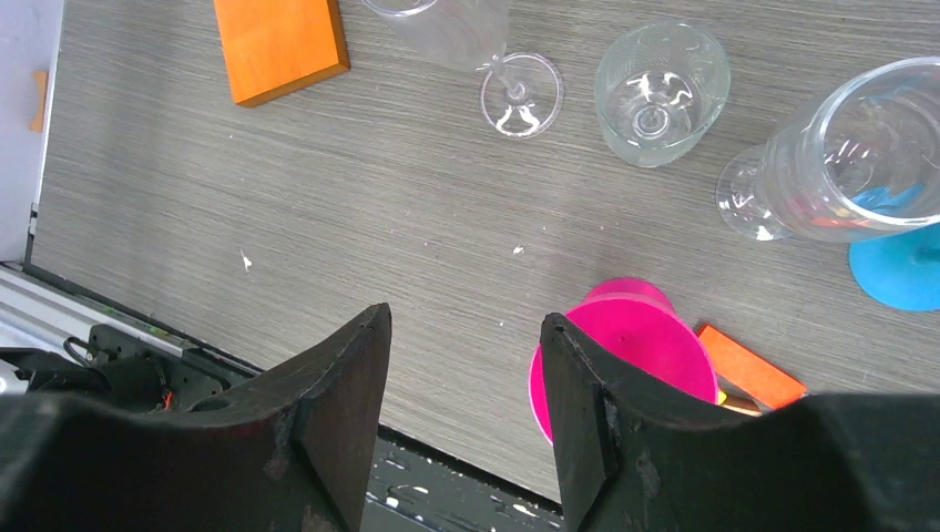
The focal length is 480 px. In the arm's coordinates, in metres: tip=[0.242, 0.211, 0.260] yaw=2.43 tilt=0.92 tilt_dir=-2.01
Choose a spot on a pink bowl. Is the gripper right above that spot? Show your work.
Pink bowl: at (624, 315)
Going straight down, the gripper lands at: (571, 286)
Error right in the image ≈ 0.045 m
Error up in the image ≈ -0.005 m
Image right, in the arm's axes = (cos(yaw), sin(yaw)) = (cos(2.43), sin(2.43)) = (-0.757, 0.653)
Image up, in the arm's axes = (-sin(yaw), cos(yaw)) = (-0.653, -0.757)
Move = error right × image right + error up × image up = 0.045 × (-0.757, 0.653) + (-0.005) × (-0.653, -0.757) = (-0.031, 0.033) m
Goal = tip + move = (0.242, 0.211) + (-0.031, 0.033) = (0.211, 0.244) m
Distance to move = √((-0.031)² + 0.033²) = 0.045 m
Lined up (within 0.02 m)? 0.045 ≥ 0.02, so no
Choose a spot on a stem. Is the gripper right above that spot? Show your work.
Stem: at (498, 67)
Going straight down, the gripper lands at: (571, 286)
Error right in the image ≈ -0.058 m
Error up in the image ≈ 0.178 m
Image right, in the arm's axes = (cos(yaw), sin(yaw)) = (cos(2.43), sin(2.43)) = (-0.757, 0.653)
Image up, in the arm's axes = (-sin(yaw), cos(yaw)) = (-0.653, -0.757)
Move = error right × image right + error up × image up = -0.058 × (-0.757, 0.653) + 0.178 × (-0.653, -0.757) = (-0.072, -0.173) m
Goal = tip + move = (0.242, 0.211) + (-0.072, -0.173) = (0.170, 0.038) m
Distance to move = √((-0.072)² + (-0.173)²) = 0.187 m
Lined up (within 0.02 m)? 0.187 ≥ 0.02, so no
